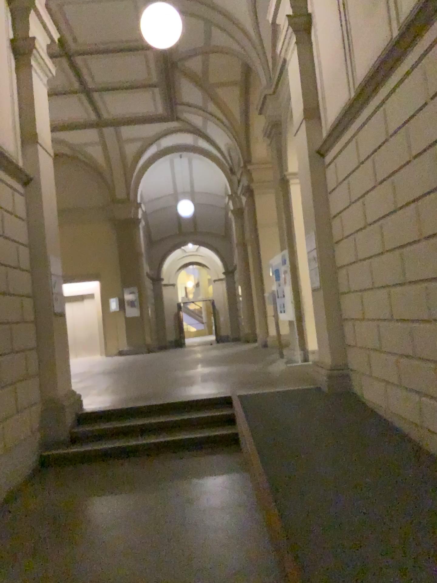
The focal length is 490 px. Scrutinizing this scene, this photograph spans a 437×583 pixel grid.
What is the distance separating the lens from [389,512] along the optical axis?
268 cm

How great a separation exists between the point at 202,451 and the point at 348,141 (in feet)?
10.9

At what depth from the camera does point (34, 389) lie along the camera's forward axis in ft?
15.8

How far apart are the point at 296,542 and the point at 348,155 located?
3538 millimetres

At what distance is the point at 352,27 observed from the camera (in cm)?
440

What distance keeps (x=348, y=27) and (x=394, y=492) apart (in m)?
3.95

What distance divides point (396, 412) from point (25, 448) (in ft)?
10.8

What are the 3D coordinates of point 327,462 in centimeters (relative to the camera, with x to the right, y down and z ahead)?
(78, 125, 342)

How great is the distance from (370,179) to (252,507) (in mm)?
2822

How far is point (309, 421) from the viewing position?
4.32m

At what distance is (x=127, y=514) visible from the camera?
337cm

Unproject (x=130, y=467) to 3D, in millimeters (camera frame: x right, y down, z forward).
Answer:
(-802, 1659, 4441)

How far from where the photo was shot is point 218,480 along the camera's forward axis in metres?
3.84

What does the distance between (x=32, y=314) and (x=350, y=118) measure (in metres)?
3.69

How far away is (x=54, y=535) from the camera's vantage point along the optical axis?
3176 mm

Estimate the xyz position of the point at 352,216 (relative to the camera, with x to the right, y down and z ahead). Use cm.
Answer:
(134, -68, 480)

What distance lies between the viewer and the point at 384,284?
4.18 meters

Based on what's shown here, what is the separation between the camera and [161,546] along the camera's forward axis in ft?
9.40
